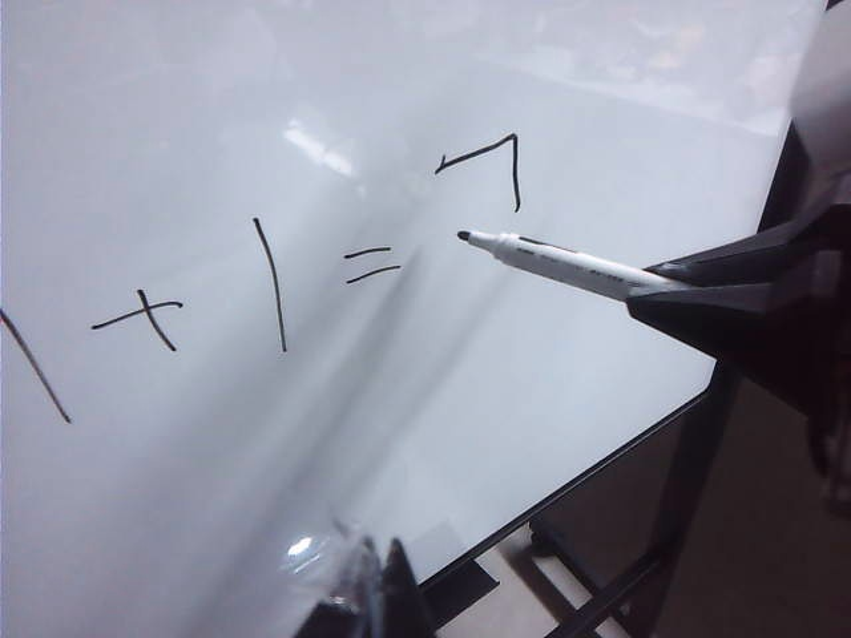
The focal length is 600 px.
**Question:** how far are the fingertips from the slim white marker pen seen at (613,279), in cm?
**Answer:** The slim white marker pen seen at (613,279) is located 19.2 cm from the end effector's fingertips.

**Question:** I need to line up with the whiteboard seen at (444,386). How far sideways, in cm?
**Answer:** The lateral move that lines the hand up with the whiteboard seen at (444,386) is 1.2 cm to the right.

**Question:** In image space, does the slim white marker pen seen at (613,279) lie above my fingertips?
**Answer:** Yes.

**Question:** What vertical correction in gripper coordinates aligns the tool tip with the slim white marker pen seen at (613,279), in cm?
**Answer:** The up/down move of the end effector in its own frame that lines it up with the slim white marker pen seen at (613,279) is 3.0 cm down.

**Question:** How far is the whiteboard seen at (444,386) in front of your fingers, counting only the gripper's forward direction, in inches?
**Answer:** Measured along the approach axis, the fingertips are short of the whiteboard seen at (444,386) by 9.8 in.

